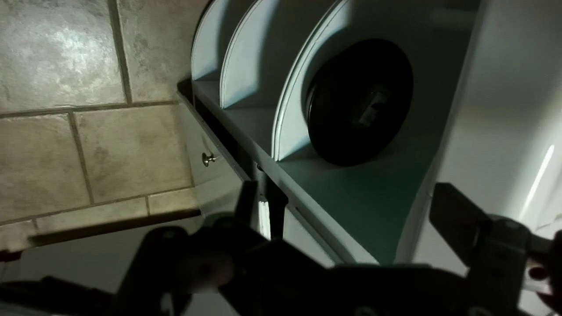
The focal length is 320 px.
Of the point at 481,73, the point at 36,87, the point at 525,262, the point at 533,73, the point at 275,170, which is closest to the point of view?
the point at 525,262

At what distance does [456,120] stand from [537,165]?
1.95 inches

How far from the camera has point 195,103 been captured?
928mm

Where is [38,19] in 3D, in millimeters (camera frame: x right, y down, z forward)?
(-567, -326, 748)

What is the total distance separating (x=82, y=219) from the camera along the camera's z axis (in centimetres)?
97.6

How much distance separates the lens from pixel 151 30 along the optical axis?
0.861 metres

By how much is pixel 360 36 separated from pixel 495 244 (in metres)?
0.410

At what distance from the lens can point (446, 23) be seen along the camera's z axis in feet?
1.623

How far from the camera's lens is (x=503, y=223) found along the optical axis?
11.8 cm

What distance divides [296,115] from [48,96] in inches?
28.14

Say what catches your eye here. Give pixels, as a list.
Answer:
- cabinet door (215, 175)

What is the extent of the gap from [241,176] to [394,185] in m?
0.224

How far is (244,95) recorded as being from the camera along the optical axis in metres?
0.696

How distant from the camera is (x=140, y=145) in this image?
97.1 centimetres

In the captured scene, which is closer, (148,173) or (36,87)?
(36,87)

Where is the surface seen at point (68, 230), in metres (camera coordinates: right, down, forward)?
(-0.643, 0.214, 0.968)

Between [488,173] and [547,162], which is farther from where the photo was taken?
[488,173]

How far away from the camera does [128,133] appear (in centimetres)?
94.3
